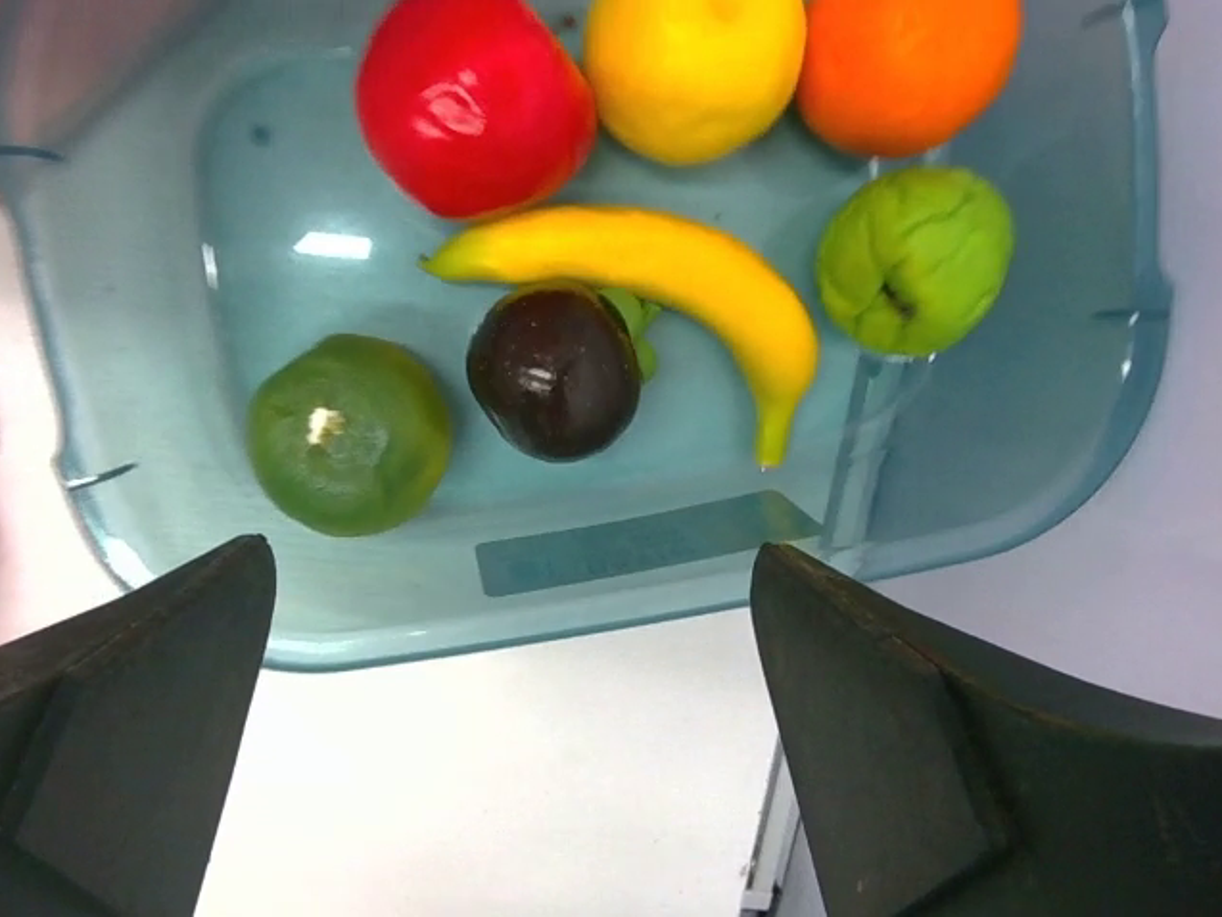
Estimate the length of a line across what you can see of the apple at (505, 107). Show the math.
True size: about 7.8 cm
Edges: (355, 107), (595, 107)
Apparent size = 595 - 355 = 240 px
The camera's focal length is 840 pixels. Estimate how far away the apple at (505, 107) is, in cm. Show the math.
Distance from the camera = focal length * true size / apparent size = 840 * 7.8 / 240 = 27.3 cm
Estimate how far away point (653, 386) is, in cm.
35.1
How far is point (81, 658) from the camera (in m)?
0.088
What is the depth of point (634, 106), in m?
0.280
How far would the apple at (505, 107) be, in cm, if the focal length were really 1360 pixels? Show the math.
Distance from the camera = focal length * true size / apparent size = 1360 * 7.8 / 240 = 44.2 cm
